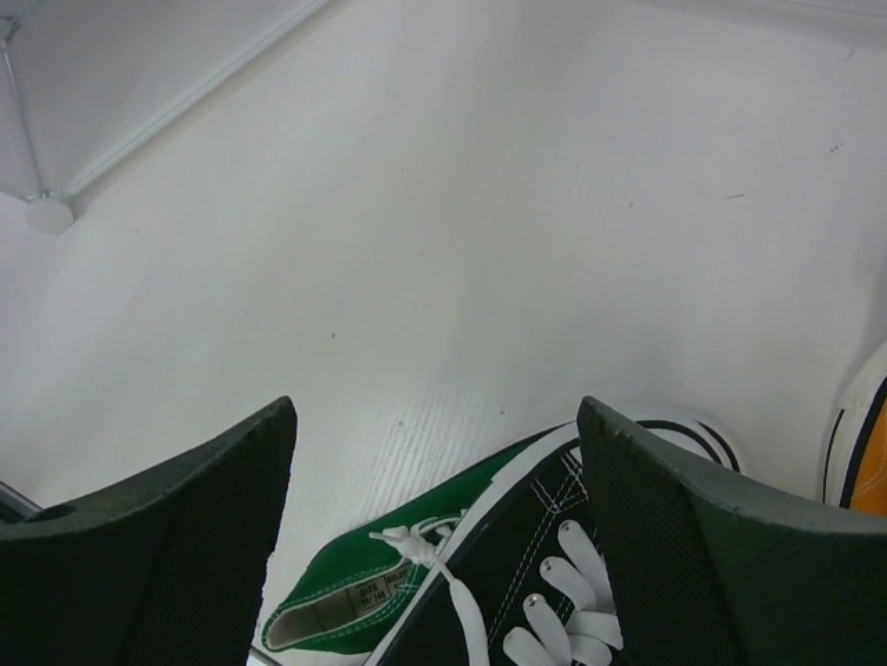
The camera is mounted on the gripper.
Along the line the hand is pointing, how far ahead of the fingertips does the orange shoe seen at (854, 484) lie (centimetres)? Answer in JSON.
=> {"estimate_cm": 2.9}
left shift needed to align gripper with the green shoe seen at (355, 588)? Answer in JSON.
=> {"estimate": true}
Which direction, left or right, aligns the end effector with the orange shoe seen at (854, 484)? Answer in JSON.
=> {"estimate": "right"}
